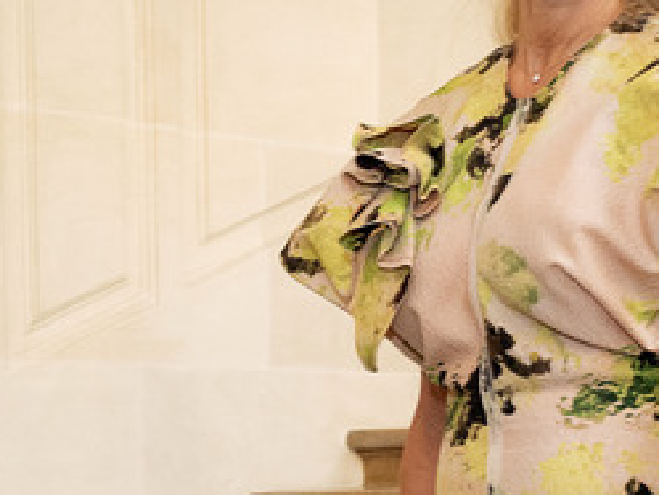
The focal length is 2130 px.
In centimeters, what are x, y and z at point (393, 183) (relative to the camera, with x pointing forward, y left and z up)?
(196, -6, 6)

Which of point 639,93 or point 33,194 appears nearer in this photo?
point 639,93

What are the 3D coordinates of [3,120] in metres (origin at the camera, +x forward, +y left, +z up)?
(5.32, 0.80, 0.31)

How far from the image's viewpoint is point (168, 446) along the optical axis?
18.5 feet

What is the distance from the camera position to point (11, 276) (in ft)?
17.4

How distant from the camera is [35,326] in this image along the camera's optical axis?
5353 mm

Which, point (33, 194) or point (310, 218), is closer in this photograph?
point (310, 218)

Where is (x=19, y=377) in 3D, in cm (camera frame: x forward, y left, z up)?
(531, 76, -32)

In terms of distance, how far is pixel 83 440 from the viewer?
17.9ft

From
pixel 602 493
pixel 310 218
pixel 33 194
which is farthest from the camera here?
pixel 33 194

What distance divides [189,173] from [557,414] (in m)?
4.06

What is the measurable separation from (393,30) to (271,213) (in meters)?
0.75

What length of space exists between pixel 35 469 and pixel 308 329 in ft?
3.34

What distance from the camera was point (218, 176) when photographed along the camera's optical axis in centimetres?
581

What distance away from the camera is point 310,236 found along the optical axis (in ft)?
6.65

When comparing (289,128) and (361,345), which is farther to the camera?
(289,128)

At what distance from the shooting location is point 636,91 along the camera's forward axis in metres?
1.76

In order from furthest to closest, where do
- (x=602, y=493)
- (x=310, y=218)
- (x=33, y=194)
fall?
(x=33, y=194)
(x=310, y=218)
(x=602, y=493)

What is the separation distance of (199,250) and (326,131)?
59 centimetres

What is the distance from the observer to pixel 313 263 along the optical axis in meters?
2.03

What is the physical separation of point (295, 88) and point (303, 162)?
8.3 inches

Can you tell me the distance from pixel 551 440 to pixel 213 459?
13.3 ft

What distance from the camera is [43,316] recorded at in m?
5.37
